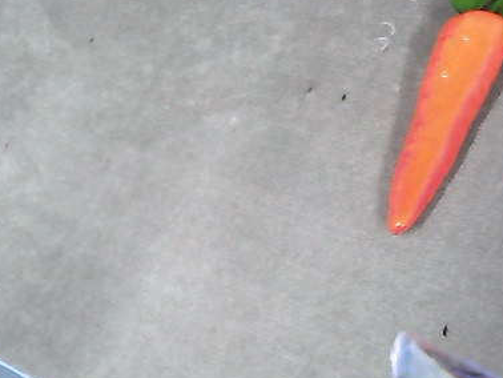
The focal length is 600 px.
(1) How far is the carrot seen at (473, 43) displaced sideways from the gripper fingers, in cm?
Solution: The lateral move that lines the hand up with the carrot seen at (473, 43) is 16.0 cm right.
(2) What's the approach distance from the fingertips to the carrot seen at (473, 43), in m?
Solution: For the fingertips to be even with the carrot seen at (473, 43), the arm must advance 0.245 m.
